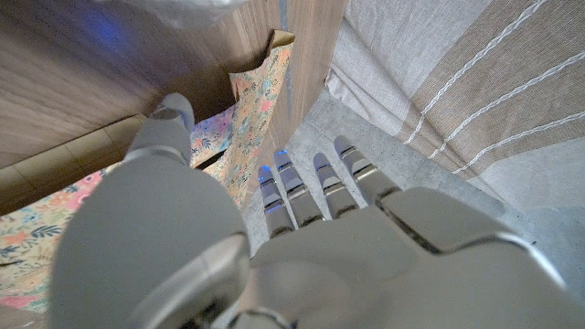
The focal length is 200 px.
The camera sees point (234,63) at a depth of 25cm.
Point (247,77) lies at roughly 25cm from the camera.
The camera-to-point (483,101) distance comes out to 50cm.
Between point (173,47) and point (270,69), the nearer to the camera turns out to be point (173,47).
